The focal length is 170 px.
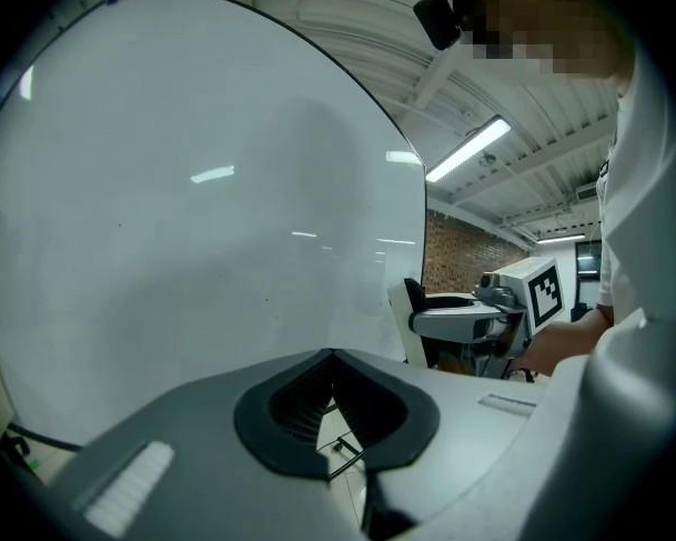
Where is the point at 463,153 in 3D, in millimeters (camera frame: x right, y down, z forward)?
(1415, -1304, 1411)

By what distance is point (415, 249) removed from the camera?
2.071ft

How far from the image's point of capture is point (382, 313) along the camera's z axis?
0.471 meters

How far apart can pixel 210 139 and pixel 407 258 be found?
607 mm

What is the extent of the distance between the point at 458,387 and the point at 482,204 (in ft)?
15.740

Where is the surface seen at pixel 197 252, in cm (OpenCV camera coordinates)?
(-16.9, -2.2, 16.4)

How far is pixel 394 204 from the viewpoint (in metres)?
0.494

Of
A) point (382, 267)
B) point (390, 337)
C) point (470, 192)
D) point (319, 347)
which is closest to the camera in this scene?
point (319, 347)

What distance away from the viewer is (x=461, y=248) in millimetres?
3325

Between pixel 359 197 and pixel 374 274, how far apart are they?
196 millimetres

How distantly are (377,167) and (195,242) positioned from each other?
46.5cm

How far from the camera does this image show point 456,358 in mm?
199

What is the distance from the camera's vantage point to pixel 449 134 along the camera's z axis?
5.040 feet

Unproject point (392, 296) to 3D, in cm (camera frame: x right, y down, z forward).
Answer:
(6.0, 2.8, 18.0)

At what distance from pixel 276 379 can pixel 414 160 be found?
87.1 centimetres

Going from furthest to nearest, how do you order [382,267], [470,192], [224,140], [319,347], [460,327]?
[470,192] > [382,267] > [319,347] > [224,140] > [460,327]

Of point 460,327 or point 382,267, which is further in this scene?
point 382,267

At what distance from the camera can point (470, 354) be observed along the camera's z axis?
0.174 meters

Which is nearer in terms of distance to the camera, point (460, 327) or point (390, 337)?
point (460, 327)

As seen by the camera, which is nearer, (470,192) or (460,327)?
(460,327)

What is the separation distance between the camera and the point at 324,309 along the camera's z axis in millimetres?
313

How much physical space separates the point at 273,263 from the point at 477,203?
15.419 ft

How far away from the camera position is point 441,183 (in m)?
2.970
